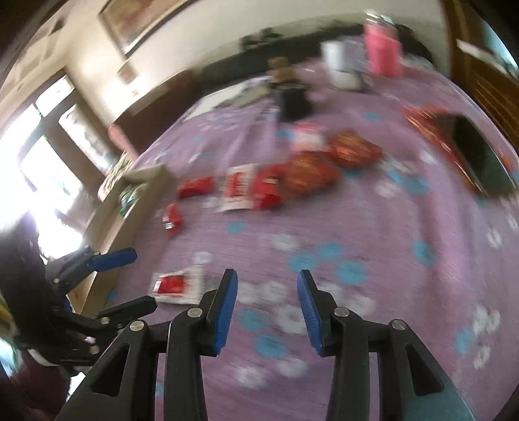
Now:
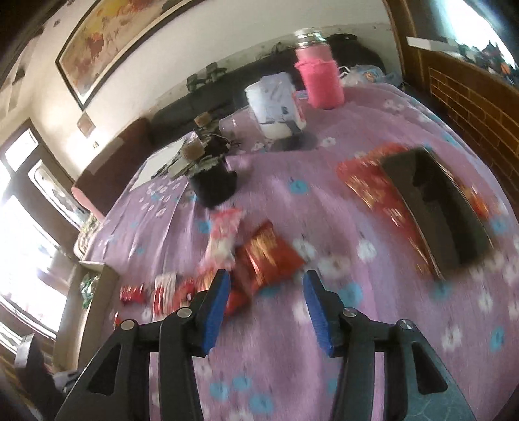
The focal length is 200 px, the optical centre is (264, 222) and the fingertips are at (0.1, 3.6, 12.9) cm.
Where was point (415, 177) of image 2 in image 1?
[459, 131]
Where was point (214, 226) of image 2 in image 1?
[298, 132]
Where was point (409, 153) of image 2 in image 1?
[455, 117]
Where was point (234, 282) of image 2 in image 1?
[323, 166]
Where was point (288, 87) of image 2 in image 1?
[362, 48]
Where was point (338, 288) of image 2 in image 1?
[408, 179]
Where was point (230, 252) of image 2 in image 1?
[320, 145]
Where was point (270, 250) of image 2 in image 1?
[362, 143]
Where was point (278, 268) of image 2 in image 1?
[370, 154]
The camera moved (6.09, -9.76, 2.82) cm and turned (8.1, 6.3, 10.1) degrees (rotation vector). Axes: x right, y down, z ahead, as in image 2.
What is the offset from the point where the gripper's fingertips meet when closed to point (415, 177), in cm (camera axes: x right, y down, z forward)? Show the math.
Same point in image 1: (459, 131)
Lens distortion: too large to triangulate
Depth by eye ≈ 16.8 cm
Right of the camera ≈ 16.3 cm
Down from the camera ≈ -4.9 cm
From the fingertips = (right, down, depth) - fingertips = (16.3, -4.9, 16.8) - (0.1, 3.6, 12.9) = (16.2, -8.5, 3.9) cm
Between the fingers? no
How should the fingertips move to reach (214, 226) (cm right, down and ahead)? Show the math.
Same point in image 1: (298, 132)
Lens distortion: too large to triangulate
Depth by eye ≈ 23.9 cm
Right of the camera = (x - centre x) * depth / focal length = (214 - 264) * 23.9 / 200 = -6.0 cm
Down from the camera = (y - centre y) * depth / focal length = (226 - 222) * 23.9 / 200 = 0.5 cm
From the fingertips = (right, down, depth) - fingertips = (-6.0, 0.5, 23.9) - (0.1, 3.6, 12.9) = (-6.1, -3.1, 11.0) cm
Between the fingers? no
